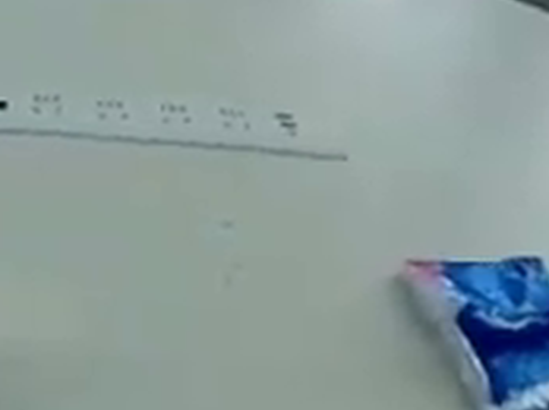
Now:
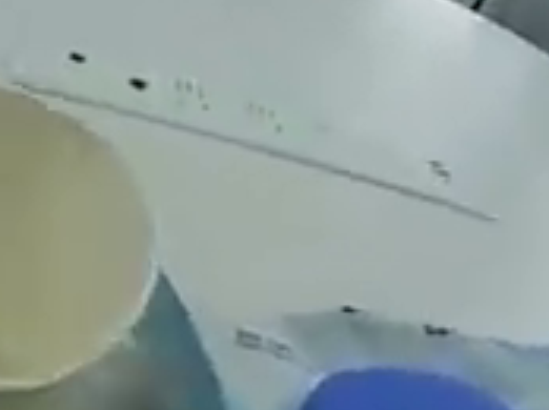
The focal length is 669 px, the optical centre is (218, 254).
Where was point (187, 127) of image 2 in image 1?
[43, 131]
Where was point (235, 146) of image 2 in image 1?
[83, 139]
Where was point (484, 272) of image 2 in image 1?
[321, 206]
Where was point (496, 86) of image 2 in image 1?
[387, 28]
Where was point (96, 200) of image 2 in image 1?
out of view
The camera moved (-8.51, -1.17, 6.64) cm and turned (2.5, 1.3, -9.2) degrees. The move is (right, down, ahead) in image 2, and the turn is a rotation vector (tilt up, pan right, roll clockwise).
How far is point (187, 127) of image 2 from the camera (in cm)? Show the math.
Same point in image 1: (43, 131)
Lens distortion: too large to triangulate
Depth by eye: about 31.2 cm
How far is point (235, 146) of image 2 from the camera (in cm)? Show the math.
Same point in image 1: (83, 139)
Lens distortion: small
With the camera's turn undone = (83, 139) rotated by (-2.5, -1.3, 9.2) degrees = (86, 147)
Shift in x = 86 - 235 = -149 px
Pixels from centre = 86 - 218 = -132 px
Depth = (focal length * move right - pixels from centre * move ahead) / shift = (669 * (-8.51) - (-132) * 6.64) / (-149) = (-5693.19 - (-876.48)) / (-149) = -4816.71 / (-149) = 32.3 cm
